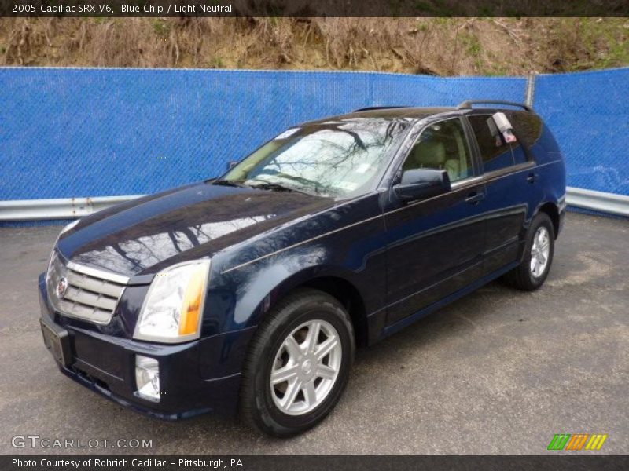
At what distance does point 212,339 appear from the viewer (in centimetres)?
230

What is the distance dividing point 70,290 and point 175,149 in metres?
5.31

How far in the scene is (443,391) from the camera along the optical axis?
315cm

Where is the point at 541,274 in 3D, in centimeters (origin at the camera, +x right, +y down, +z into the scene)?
(223, 38, 486)

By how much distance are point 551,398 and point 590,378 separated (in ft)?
1.38

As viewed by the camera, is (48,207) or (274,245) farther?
(48,207)

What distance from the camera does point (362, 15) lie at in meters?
13.2

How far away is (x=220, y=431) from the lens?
2.80 meters

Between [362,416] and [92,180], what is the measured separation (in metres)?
5.99

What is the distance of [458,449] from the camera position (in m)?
2.61

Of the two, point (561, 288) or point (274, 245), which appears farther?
point (561, 288)

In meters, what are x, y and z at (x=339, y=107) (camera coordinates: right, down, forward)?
(0.42, -2.16, 8.30)

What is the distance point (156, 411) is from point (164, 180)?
5.78 m

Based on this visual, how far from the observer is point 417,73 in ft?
43.7

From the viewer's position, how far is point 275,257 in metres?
2.52

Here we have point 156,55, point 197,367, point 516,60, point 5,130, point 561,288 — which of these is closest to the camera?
point 197,367

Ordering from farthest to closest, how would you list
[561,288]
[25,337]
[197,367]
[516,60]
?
1. [516,60]
2. [561,288]
3. [25,337]
4. [197,367]

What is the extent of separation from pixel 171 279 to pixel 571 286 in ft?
13.7

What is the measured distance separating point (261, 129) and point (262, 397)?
6.02 m

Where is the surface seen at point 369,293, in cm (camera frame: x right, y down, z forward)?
(33, 35, 298)

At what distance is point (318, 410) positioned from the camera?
109 inches

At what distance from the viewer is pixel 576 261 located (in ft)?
18.8

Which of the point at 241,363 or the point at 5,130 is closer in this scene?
the point at 241,363
